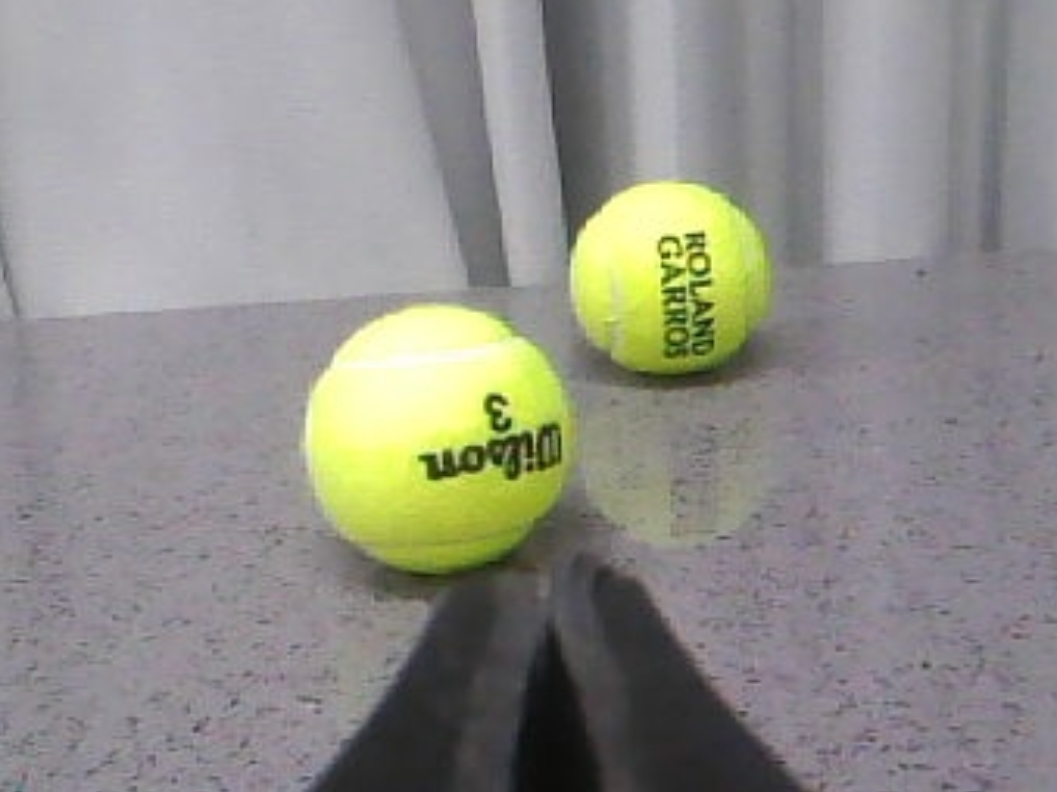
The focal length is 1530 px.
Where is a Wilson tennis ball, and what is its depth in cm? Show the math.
Pixel: (444, 441)
Edge pixels: (327, 361), (545, 517)
Apparent size = sqrt((545 - 327)^2 + (517 - 361)^2) = 268 px
Physical size ≈ 6.7 cm
Distance = focal length * physical size / apparent size = 1530 * 6.7 / 268 = 38.2 cm
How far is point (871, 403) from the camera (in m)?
0.49
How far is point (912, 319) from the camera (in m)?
0.58
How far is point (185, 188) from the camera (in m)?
0.66
